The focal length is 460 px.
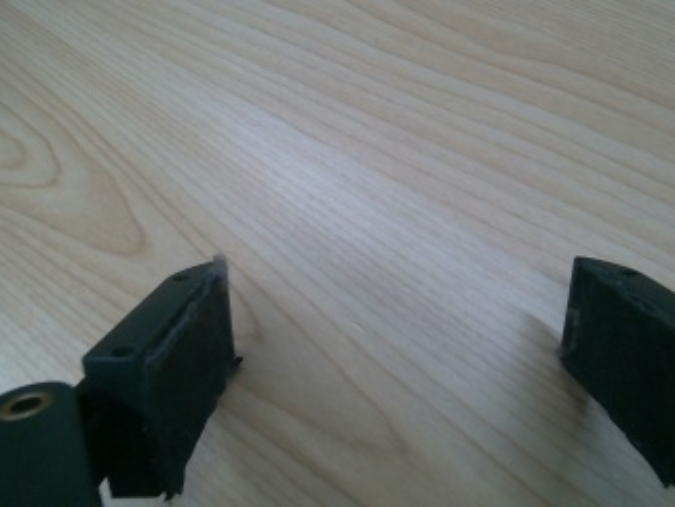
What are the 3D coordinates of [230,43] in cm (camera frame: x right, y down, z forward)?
(-3.7, -7.3, 16.0)

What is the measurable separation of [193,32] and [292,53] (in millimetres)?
37

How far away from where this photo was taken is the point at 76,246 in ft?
0.40

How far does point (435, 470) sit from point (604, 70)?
14.0cm

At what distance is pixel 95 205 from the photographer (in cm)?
12.7

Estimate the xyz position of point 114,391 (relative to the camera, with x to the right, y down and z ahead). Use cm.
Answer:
(-3.0, 1.8, 6.2)

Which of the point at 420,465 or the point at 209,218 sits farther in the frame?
the point at 209,218

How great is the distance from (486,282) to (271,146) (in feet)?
0.24

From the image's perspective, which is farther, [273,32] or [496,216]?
[273,32]

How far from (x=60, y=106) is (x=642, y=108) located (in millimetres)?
184

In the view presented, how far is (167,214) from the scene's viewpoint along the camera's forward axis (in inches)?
4.95

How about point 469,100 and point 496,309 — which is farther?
point 469,100

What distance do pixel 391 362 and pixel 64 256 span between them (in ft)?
0.29

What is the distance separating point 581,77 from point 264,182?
11.1 centimetres

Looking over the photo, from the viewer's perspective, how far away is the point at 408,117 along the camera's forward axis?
142mm

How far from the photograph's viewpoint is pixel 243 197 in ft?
0.42

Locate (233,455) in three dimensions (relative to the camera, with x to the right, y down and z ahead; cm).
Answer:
(-2.2, 4.2, 9.7)

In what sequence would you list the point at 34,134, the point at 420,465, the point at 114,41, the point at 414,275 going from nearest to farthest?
the point at 420,465 < the point at 414,275 < the point at 34,134 < the point at 114,41

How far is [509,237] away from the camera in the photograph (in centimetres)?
12.0

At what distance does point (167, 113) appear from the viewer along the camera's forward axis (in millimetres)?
144

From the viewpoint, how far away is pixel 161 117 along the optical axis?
14.3 centimetres

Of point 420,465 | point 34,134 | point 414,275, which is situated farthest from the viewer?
point 34,134

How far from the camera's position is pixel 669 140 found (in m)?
0.14
